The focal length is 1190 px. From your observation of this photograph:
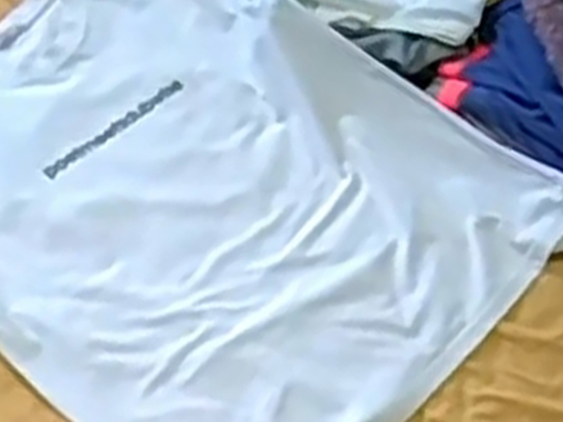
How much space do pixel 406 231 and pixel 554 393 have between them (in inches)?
8.57

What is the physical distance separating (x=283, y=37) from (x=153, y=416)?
449 mm

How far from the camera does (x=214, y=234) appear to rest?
121.1 centimetres

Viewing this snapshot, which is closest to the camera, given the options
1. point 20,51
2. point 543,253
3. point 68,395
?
point 68,395

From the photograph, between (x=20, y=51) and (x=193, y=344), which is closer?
(x=193, y=344)

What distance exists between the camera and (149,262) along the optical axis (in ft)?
3.899

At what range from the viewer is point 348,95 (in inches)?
50.76

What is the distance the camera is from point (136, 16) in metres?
1.374

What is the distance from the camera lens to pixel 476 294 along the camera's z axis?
117.9cm

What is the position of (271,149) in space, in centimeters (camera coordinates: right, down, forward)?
(-1.0, -6.7, 128.1)

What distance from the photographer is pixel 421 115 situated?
1272 mm

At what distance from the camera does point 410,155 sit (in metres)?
1.262

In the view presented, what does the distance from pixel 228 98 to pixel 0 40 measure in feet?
0.875

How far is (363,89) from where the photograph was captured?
4.225ft

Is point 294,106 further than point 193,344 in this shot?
Yes

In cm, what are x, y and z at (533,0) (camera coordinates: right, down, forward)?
(27.6, -23.1, 127.9)

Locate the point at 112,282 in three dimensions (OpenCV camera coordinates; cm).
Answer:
(-16.2, 6.8, 116.6)

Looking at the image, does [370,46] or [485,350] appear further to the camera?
[370,46]

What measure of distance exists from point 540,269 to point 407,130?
0.685 feet

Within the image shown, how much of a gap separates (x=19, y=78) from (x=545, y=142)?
574mm

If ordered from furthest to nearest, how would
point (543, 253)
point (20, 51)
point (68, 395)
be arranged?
point (20, 51) → point (543, 253) → point (68, 395)

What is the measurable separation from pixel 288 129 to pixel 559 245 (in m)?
0.316

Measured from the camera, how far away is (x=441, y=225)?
1204mm
